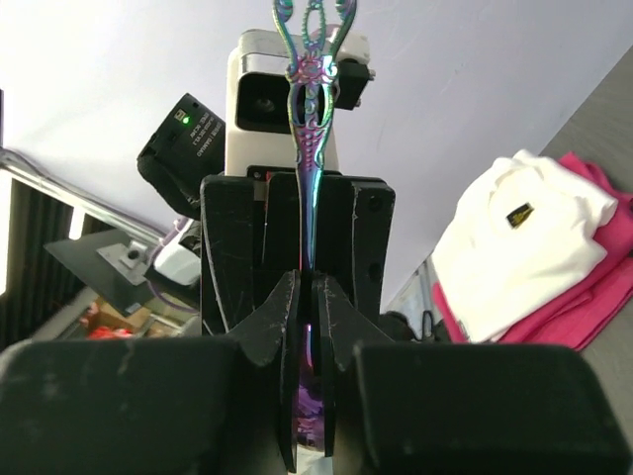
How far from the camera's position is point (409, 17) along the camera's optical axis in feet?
1.953

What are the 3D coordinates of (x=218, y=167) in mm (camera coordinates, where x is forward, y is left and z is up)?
(244, 63, 44)

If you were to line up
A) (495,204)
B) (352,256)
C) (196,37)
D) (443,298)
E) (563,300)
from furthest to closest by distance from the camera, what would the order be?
1. (196,37)
2. (443,298)
3. (495,204)
4. (563,300)
5. (352,256)

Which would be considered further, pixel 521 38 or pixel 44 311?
pixel 44 311

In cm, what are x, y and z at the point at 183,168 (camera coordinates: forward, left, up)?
(24.0, 8.4, 4.2)

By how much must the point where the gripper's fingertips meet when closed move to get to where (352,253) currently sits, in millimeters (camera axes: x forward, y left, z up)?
(34, -19, 10)

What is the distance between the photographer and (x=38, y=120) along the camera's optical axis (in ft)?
2.543

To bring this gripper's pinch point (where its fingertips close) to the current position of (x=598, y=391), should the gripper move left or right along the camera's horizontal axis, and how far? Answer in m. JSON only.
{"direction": "right", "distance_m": 0.026}

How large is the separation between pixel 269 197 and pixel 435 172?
0.594m

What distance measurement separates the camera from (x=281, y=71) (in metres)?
0.160

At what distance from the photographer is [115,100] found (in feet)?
2.382

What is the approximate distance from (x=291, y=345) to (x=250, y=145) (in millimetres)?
123

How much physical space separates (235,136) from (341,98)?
0.184 ft

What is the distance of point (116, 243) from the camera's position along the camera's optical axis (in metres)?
0.854

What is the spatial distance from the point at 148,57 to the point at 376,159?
1.452ft

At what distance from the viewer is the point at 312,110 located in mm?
127

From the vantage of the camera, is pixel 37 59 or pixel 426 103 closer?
pixel 426 103

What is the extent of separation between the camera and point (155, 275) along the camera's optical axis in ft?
1.687

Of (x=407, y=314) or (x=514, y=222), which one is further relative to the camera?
(x=407, y=314)

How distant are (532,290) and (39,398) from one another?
46.0 centimetres

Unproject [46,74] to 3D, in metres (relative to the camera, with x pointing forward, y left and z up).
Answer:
(0.721, 0.510, 0.305)

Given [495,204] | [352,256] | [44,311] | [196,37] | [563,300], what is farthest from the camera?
[44,311]

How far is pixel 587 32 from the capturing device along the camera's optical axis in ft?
1.860

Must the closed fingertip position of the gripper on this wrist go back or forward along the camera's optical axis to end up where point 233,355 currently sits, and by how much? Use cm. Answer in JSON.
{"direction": "back", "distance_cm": 11.0}

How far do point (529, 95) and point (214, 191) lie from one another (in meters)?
0.635

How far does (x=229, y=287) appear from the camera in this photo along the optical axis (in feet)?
0.548

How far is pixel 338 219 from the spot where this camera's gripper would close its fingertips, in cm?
5.3
